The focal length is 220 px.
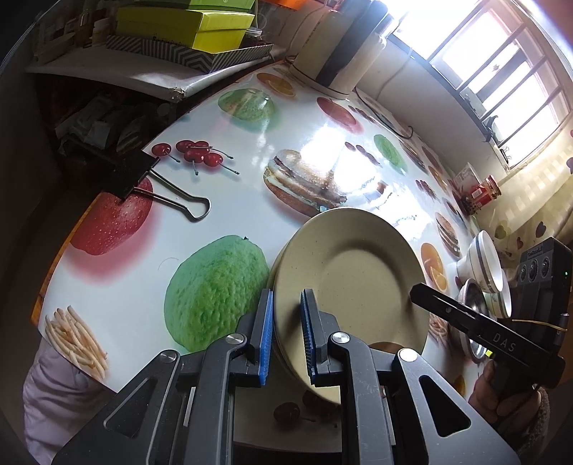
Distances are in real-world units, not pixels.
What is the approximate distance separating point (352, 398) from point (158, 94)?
350mm

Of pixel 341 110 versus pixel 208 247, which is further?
pixel 341 110

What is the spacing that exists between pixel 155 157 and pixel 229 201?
0.084m

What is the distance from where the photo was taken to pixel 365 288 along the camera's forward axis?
0.156 meters

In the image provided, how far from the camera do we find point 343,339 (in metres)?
0.077

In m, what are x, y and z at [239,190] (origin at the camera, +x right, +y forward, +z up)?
(-0.039, 0.185, 0.043)

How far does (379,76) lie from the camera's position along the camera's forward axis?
19.06 inches

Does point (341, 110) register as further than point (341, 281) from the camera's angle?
Yes

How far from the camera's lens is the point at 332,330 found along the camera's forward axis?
86mm

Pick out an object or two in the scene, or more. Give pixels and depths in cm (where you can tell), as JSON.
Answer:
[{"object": "fruit-print table", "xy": [250, 200], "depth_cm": 18.6}, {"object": "steel bowl", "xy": [474, 293]}, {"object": "kettle", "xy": [336, 53], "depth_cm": 28.5}, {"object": "black binder clip", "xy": [150, 178], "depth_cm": 15.4}]

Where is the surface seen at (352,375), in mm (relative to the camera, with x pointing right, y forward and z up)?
(21, 58, -43)

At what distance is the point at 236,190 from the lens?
18.4 centimetres

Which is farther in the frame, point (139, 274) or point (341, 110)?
point (341, 110)

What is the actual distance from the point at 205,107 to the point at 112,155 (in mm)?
408

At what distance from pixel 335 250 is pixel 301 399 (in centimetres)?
11.4

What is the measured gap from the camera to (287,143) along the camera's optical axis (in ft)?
0.786

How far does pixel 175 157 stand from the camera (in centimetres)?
17.2

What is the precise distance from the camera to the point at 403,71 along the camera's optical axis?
442mm
